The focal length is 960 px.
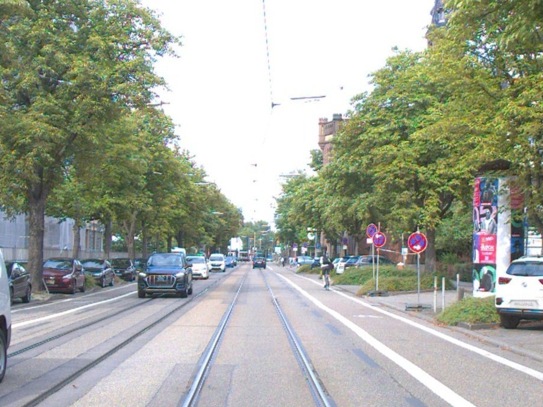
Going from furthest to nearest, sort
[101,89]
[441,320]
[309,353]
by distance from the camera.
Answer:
[101,89] > [441,320] > [309,353]

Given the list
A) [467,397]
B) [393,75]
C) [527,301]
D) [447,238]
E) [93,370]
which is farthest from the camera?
[447,238]

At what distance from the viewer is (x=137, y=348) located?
15.8m

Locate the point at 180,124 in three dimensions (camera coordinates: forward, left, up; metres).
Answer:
(66.66, 6.24, 5.15)

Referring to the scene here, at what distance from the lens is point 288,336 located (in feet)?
61.3

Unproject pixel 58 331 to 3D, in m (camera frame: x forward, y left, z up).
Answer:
(19.41, 4.33, -2.48)

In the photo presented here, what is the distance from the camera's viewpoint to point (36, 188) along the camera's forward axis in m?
37.5

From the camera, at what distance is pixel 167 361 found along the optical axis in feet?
45.8

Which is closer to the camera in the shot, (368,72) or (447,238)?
(368,72)

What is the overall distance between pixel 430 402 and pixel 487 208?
19736 mm

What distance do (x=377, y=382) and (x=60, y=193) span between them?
118ft

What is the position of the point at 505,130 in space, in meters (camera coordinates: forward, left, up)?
(25.00, -6.03, 1.78)

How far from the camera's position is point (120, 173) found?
48.2 meters

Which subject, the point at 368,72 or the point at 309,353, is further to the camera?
the point at 368,72

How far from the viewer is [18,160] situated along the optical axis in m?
33.2

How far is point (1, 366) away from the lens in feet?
38.6

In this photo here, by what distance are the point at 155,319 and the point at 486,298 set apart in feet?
27.1

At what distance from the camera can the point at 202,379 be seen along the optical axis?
39.2 feet

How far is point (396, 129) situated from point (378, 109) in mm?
1188

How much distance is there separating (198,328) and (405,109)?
24.8 m

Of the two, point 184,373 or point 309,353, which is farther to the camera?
point 309,353

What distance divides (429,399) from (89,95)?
85.2 ft

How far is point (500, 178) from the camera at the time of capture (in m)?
29.3
